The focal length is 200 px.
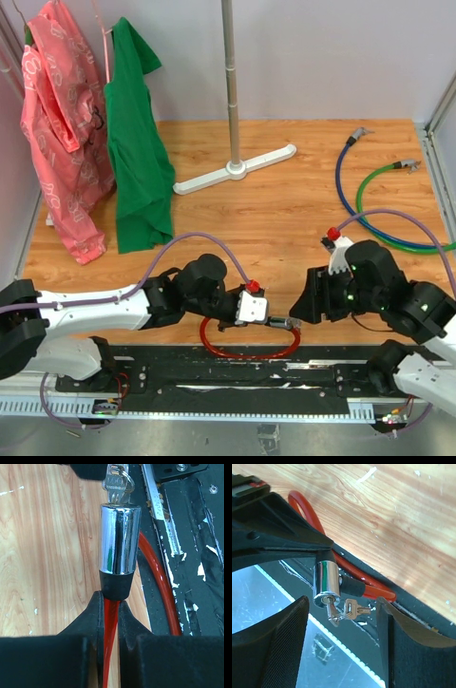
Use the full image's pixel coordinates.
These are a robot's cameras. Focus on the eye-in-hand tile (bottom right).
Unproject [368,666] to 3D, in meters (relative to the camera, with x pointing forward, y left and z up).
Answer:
(0.332, -0.040, -0.151)

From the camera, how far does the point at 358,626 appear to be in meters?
0.326

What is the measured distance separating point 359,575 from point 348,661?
157 millimetres

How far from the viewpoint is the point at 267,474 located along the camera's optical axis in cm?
39.1

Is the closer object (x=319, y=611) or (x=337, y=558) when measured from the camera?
(x=337, y=558)

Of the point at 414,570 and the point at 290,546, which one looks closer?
the point at 290,546

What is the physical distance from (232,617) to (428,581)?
541 mm

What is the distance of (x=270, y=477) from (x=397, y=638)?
40.6cm

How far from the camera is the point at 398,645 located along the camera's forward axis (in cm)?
8.1

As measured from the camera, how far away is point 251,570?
0.476 meters

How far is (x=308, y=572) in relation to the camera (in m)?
0.376

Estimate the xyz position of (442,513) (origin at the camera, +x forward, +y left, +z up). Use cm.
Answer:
(23.2, -11.6, 7.4)

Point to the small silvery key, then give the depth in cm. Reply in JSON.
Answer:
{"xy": [333, 612], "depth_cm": 16.5}

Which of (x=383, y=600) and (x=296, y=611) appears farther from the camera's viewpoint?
(x=383, y=600)

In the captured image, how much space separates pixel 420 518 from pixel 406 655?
0.216 meters

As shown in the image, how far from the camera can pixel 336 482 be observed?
1.004ft

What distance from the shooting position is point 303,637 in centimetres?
13.2

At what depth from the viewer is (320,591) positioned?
171 mm
